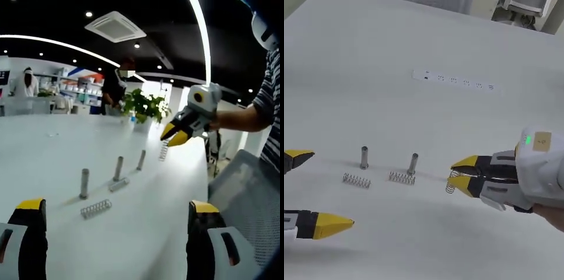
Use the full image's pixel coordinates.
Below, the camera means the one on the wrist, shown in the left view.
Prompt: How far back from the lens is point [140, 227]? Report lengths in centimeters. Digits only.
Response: 16.1

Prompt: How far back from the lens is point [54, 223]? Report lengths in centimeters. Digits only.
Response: 11.2

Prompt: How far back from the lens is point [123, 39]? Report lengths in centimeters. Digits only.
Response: 215.7

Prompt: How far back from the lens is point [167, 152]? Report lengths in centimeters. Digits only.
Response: 58.3

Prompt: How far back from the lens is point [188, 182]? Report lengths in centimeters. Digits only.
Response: 34.6

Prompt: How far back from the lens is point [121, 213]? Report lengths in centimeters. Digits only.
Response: 18.1

